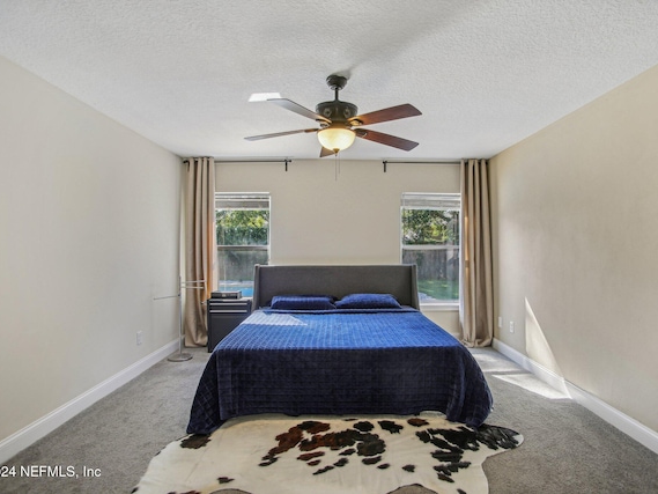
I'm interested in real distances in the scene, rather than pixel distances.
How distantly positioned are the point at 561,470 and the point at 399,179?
3514mm

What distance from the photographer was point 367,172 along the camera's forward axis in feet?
15.3

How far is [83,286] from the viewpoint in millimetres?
2909

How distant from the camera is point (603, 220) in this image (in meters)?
2.60

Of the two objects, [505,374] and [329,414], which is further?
[505,374]

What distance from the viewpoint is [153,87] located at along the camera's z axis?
2.59 meters

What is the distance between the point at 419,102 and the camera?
278cm

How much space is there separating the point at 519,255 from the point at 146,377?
4.12 meters

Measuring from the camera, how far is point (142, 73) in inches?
93.8

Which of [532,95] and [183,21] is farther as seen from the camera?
[532,95]

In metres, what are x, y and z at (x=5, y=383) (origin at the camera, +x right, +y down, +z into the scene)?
(-1.99, 0.84, 2.24)

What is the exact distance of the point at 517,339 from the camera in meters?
3.84

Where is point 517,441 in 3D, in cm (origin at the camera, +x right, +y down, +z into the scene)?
(125, 129, 226)

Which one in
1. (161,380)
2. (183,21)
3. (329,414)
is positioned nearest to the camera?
(183,21)

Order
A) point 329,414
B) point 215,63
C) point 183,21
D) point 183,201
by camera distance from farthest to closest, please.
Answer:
point 183,201 → point 329,414 → point 215,63 → point 183,21

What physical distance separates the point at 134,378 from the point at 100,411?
0.69 metres

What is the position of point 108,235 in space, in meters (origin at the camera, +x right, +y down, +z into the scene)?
(-1.96, -0.10, 3.20)

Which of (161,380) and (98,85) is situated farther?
(161,380)

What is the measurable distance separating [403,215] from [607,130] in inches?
98.9

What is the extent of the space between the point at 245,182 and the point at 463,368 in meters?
3.50

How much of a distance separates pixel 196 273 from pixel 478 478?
3.80 m

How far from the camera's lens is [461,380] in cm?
247

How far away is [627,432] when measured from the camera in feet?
7.60
